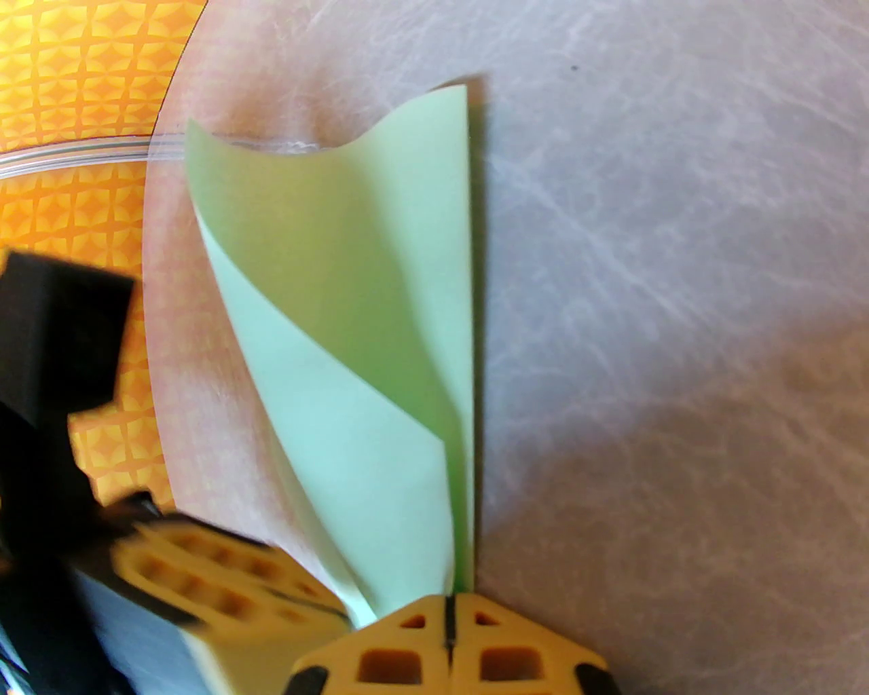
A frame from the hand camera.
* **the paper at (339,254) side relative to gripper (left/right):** left
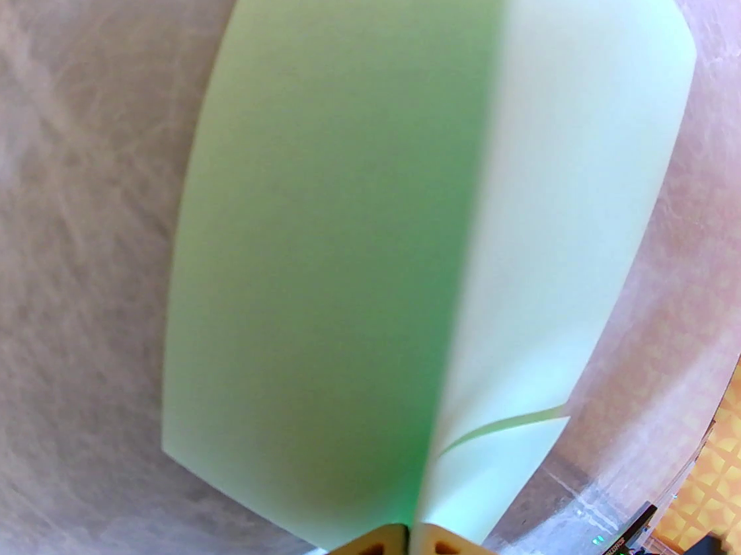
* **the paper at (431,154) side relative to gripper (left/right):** right
